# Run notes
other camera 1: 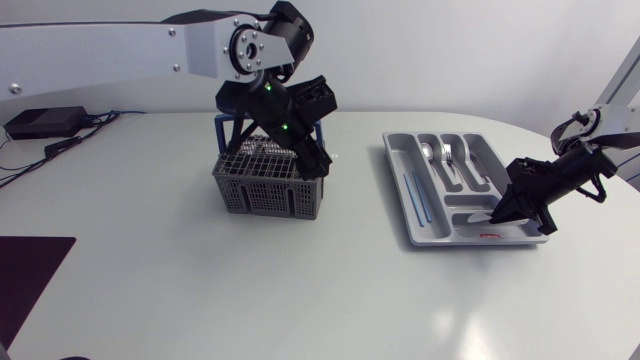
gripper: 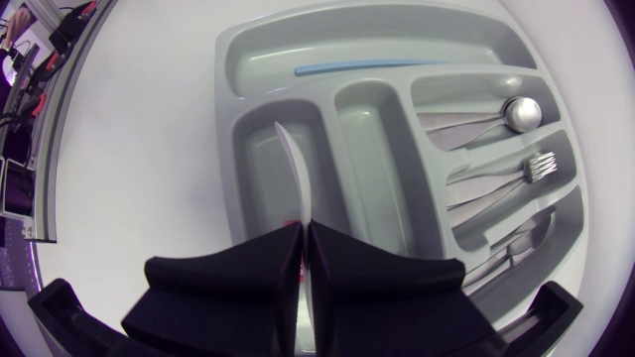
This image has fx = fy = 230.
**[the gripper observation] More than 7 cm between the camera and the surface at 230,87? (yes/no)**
Yes

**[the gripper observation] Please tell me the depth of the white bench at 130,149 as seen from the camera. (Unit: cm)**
Around 17.0 cm

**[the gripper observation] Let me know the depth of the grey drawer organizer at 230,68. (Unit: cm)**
Around 16.4 cm

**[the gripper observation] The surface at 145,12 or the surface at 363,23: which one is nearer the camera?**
The surface at 363,23

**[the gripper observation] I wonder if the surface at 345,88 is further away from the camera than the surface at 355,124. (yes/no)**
No

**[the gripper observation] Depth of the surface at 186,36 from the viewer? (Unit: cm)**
Around 20.5 cm

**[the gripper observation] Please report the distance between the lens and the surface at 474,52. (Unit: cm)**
Around 20.5 cm

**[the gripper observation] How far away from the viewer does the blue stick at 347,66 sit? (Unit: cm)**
Around 18.5 cm

